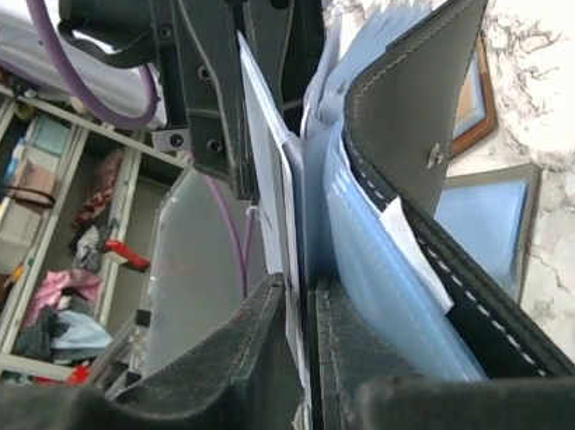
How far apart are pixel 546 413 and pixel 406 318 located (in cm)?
7.0

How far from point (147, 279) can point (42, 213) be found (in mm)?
1602

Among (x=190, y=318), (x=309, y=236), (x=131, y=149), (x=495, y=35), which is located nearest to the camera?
(x=309, y=236)

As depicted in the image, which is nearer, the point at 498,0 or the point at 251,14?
the point at 251,14

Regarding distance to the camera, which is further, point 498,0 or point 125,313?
point 125,313

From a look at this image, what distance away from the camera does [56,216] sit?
2471 millimetres

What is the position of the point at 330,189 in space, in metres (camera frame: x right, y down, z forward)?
(0.010, -0.006, 0.124)

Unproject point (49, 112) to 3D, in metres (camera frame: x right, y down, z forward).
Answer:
(-1.178, -0.509, 2.797)

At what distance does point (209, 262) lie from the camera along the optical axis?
80.2cm

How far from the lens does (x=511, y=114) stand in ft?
1.229

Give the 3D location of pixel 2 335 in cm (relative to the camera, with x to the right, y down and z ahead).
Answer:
(-104.6, 44.3, 207.5)

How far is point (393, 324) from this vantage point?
0.347 feet

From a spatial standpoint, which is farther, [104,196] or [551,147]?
[104,196]

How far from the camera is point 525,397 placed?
3.2 centimetres

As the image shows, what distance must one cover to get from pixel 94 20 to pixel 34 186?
7.875ft

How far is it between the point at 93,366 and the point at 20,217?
1.490 metres

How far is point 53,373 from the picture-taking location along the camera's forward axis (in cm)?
204.4

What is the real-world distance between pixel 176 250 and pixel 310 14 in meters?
0.785

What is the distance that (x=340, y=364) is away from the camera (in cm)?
8.4

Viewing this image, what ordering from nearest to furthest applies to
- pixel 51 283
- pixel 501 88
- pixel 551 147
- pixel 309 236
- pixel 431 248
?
pixel 431 248
pixel 309 236
pixel 551 147
pixel 501 88
pixel 51 283

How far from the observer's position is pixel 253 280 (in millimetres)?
651

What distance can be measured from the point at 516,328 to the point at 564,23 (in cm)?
34.7

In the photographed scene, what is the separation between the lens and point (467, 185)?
0.381m
